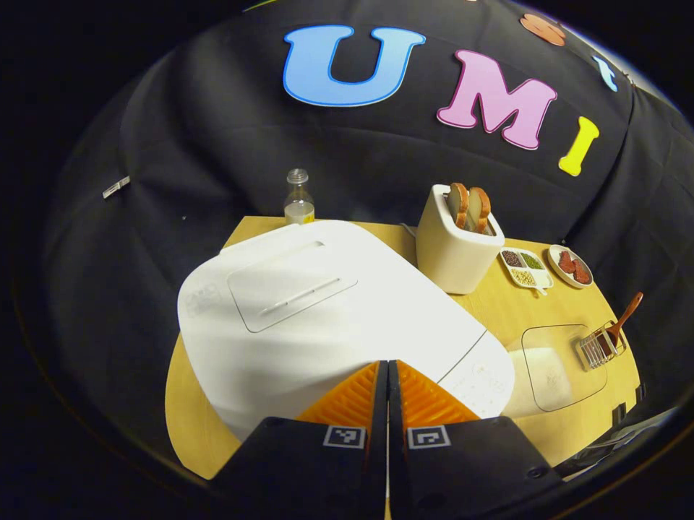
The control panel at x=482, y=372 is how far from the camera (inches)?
5.3in

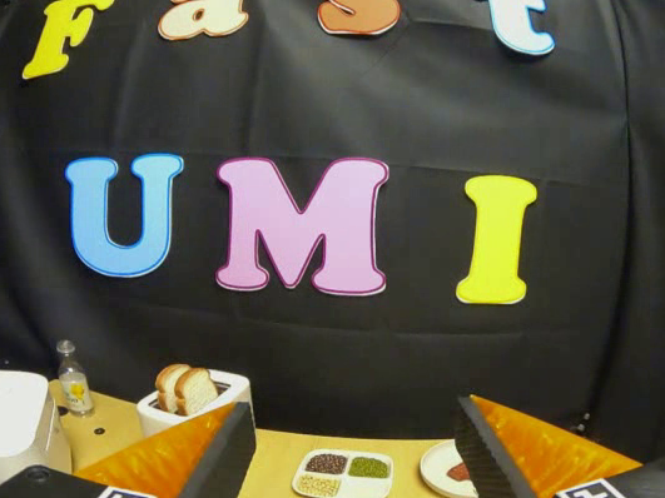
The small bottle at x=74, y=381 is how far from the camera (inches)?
26.2in

